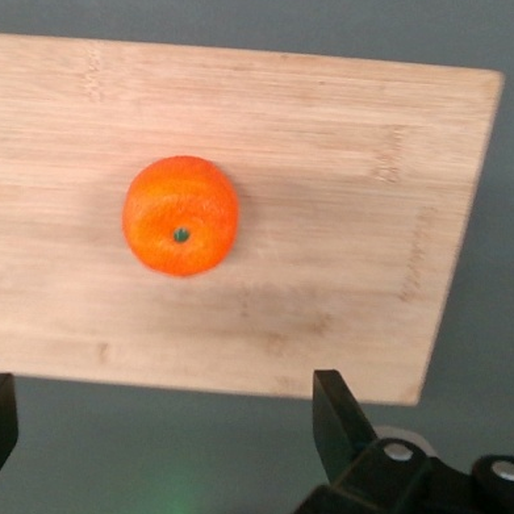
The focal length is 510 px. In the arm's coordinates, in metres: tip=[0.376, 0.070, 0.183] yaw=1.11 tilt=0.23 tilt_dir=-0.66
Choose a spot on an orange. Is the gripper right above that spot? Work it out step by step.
Orange: pixel (179, 216)
Where the gripper would land: (189, 258)
Offset right in the image ≈ -0.004 m
Offset up in the image ≈ 0.024 m
Image right, in the arm's axes = (cos(yaw), sin(yaw)) = (cos(1.11), sin(1.11)) = (0.445, 0.896)
Image up, in the arm's axes = (-sin(yaw), cos(yaw)) = (-0.896, 0.445)
Move = offset right × image right + offset up × image up = -0.004 × (0.445, 0.896) + 0.024 × (-0.896, 0.445) = (-0.023, 0.007) m
Goal = tip + move = (0.376, 0.070) + (-0.023, 0.007) = (0.353, 0.077) m
Length of the move = √((-0.023)² + 0.007²) = 0.024 m
Lined up (within 0.02 m)? 0.024 ≥ 0.02, so no
